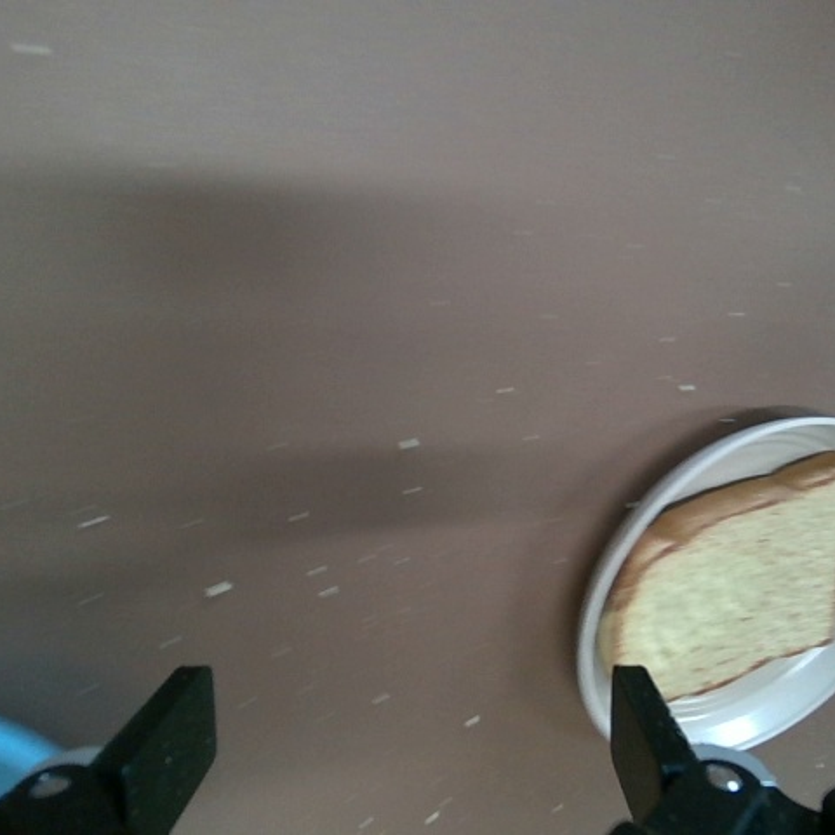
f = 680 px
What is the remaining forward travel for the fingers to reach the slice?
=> 18.3cm
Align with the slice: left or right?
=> right
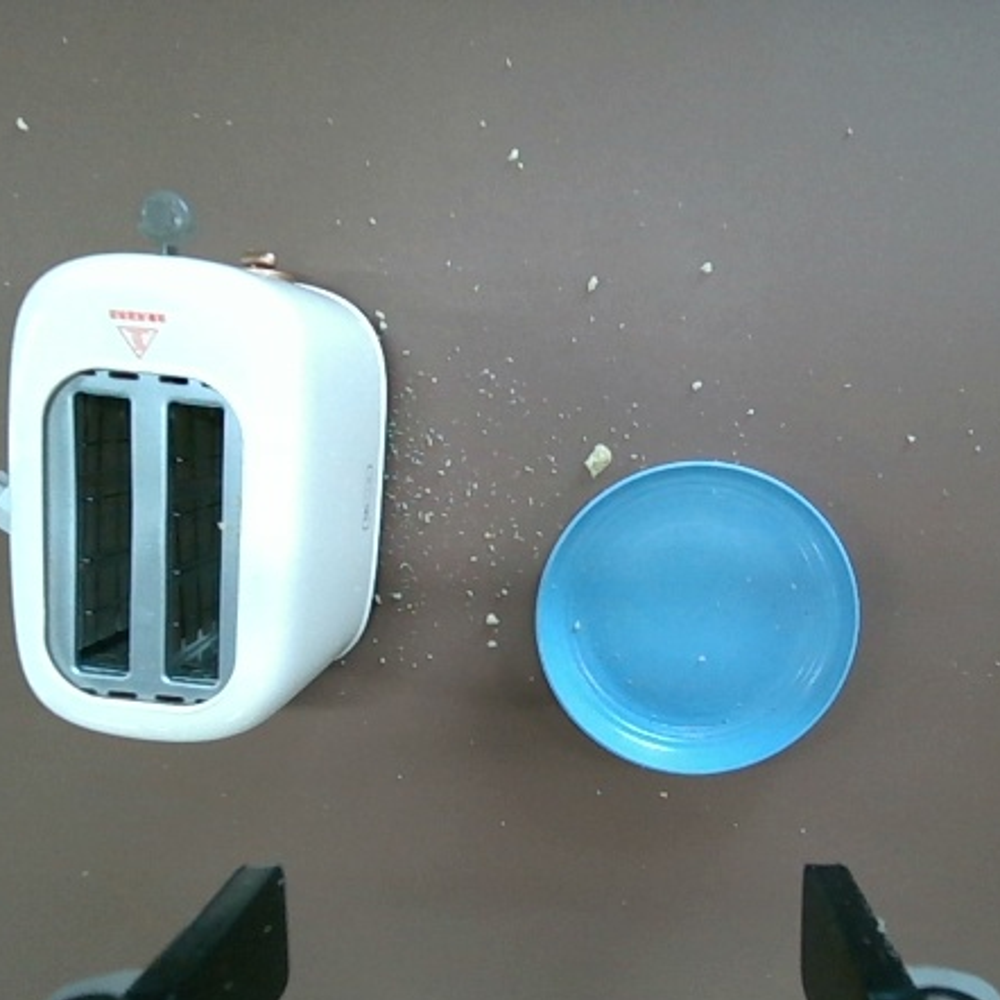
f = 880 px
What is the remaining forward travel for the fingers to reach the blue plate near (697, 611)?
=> 39.7cm
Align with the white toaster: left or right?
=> left
